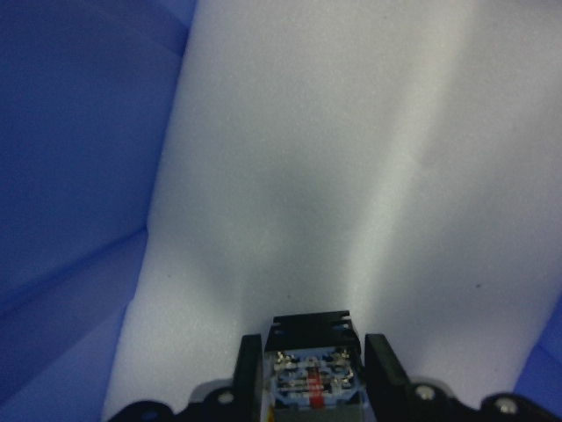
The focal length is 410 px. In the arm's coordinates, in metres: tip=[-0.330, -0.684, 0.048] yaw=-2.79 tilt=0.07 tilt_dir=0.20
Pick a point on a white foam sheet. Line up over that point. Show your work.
White foam sheet: at (362, 158)
Spot straight below the gripper: (312, 358)
Gap right in the picture ≈ 0.021 m
Gap up in the picture ≈ 0.078 m
Picture right, in the arm's axes = (cos(yaw), sin(yaw)) = (cos(-2.79), sin(-2.79)) = (-0.939, -0.344)
Picture up, in the arm's axes = (-sin(yaw), cos(yaw)) = (0.344, -0.939)
Move = gap right × picture right + gap up × picture up = 0.021 × (-0.939, -0.344) + 0.078 × (0.344, -0.939) = (0.007, -0.080) m
New position = tip + move = (-0.330, -0.684) + (0.007, -0.080) = (-0.323, -0.764) m
Distance to move = √(0.007² + (-0.080)²) = 0.080 m
Lined up before the move (within 0.02 m)? 0.080 ≥ 0.02, so no
